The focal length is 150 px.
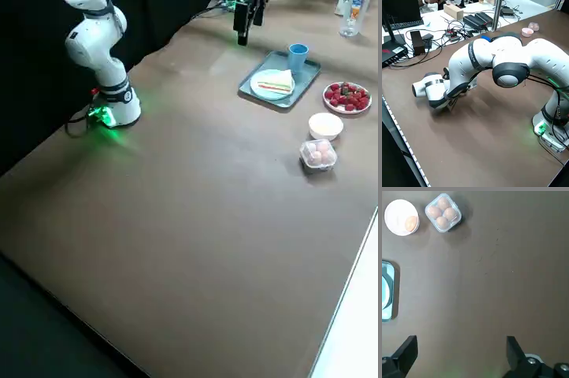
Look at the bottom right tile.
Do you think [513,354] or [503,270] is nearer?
[513,354]

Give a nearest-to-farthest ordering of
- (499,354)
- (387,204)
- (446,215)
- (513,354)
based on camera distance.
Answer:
(513,354)
(446,215)
(387,204)
(499,354)

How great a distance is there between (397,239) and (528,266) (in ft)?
1.687

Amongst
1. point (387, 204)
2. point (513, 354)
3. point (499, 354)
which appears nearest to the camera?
point (513, 354)

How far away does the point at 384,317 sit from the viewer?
61.1 centimetres

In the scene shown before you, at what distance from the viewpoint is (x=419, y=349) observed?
64.0cm

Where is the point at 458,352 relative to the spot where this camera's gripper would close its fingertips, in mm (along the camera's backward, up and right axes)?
(-489, -240, -60)

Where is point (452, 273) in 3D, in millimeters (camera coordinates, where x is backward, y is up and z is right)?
(-590, 42, -88)

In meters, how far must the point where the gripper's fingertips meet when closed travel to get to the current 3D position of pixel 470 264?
0.449

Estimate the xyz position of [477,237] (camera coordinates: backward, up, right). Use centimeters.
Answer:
(-56.8, 17.8, 0.6)

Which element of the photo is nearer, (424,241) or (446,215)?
(446,215)

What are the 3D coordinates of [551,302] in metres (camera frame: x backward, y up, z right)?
(-0.612, -0.074, 0.307)

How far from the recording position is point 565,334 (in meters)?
0.634

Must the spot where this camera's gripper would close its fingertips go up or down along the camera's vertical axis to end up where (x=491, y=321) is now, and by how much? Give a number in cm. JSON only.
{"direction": "down", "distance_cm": 9.8}

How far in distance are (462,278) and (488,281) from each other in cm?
10.3

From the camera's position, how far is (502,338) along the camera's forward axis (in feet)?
2.082

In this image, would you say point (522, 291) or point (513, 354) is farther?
point (522, 291)

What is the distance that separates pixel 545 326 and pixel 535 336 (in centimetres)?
6.1

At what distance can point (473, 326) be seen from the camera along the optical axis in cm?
62.6

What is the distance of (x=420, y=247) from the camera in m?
0.572

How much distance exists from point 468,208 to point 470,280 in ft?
0.881

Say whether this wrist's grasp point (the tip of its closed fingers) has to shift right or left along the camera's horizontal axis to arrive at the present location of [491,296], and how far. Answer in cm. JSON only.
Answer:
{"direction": "right", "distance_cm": 7.9}

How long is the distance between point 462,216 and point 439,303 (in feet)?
1.143

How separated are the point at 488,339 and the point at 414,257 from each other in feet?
1.480

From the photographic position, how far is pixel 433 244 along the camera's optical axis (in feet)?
1.873

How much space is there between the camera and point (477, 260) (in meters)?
0.583

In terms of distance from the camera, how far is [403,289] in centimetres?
59.7
